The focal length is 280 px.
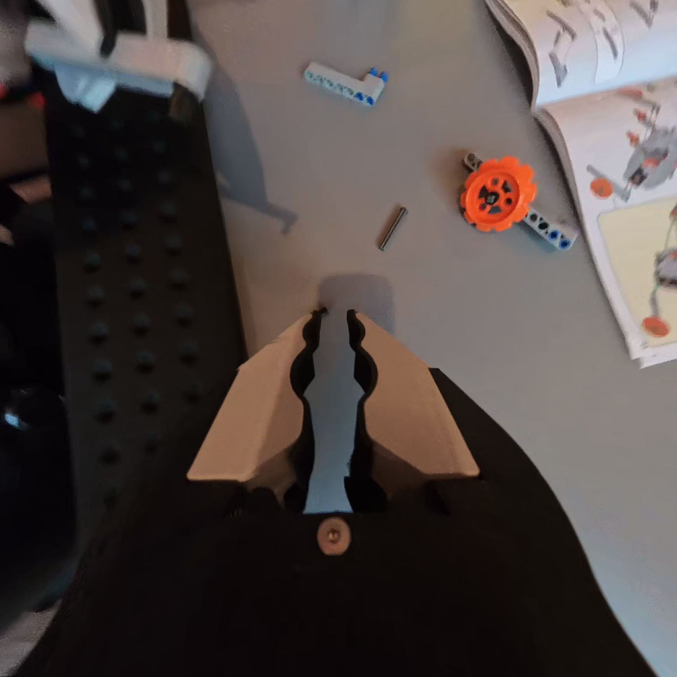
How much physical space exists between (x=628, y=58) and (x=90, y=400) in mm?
398

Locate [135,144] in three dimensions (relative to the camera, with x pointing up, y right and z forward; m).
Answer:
(0.121, -0.126, 0.176)

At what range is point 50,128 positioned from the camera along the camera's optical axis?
0.180 meters

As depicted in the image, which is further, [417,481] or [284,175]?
[284,175]

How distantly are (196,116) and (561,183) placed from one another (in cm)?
24.9

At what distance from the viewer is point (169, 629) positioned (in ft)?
0.133

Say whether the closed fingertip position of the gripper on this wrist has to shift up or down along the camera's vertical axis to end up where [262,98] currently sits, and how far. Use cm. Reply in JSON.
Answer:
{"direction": "up", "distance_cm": 16.0}

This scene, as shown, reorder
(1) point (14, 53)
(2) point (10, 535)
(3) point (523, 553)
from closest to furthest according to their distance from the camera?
(3) point (523, 553) → (1) point (14, 53) → (2) point (10, 535)

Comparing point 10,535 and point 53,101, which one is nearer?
point 10,535

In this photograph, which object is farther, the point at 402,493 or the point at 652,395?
the point at 652,395

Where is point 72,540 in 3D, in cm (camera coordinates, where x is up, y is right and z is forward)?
(-14.5, -19.1, 20.4)

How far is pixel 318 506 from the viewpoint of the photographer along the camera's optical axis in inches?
6.45

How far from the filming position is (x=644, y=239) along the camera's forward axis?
181 millimetres

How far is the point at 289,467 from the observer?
0.070 meters

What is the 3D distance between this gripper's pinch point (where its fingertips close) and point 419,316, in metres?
0.059

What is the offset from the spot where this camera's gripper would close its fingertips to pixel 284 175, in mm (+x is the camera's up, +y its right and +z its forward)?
(99, -36, 42)

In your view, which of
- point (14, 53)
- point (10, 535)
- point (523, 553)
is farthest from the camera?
point (10, 535)

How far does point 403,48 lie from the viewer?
209 mm

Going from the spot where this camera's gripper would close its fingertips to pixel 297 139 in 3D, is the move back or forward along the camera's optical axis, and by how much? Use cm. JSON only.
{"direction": "forward", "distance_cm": 4.6}

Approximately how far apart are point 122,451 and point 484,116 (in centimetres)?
31.0

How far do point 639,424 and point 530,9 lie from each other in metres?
0.279

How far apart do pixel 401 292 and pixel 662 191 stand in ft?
0.591

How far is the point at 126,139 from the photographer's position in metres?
0.177

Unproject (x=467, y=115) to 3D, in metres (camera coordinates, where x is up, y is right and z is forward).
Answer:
(0.157, 0.091, 0.200)

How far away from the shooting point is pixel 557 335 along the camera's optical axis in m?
0.176

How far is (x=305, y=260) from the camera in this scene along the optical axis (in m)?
0.186

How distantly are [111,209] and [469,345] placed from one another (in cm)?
23.2
